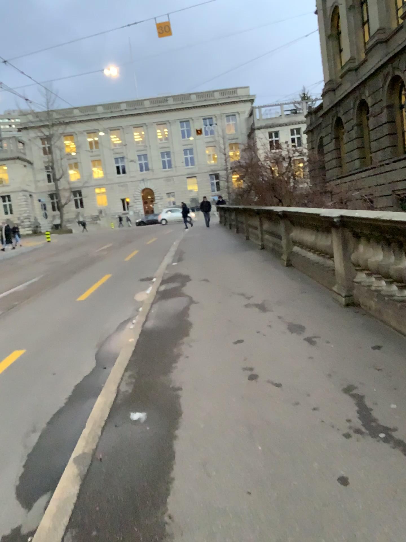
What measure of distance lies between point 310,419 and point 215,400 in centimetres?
74

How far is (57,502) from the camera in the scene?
2414 mm

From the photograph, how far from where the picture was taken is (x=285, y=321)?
16.0 ft

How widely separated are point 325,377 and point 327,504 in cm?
136

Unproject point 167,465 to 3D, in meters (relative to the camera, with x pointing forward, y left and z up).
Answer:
(2.57, 0.20, -1.14)

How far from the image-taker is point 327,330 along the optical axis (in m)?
4.40

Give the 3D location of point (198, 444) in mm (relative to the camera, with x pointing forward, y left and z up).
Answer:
(2738, 20, -1085)

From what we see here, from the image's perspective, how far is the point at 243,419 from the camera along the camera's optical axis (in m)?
2.96

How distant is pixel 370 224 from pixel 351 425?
2.54 metres

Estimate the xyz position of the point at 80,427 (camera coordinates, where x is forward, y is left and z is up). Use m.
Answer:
(3.34, 0.90, -1.20)

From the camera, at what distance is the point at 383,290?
175 inches

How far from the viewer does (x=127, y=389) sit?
373 centimetres

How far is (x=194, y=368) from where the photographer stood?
3963mm

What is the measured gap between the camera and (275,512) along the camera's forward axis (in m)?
2.09

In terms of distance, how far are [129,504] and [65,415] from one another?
1.50 metres

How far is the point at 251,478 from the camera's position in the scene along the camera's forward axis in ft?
7.70
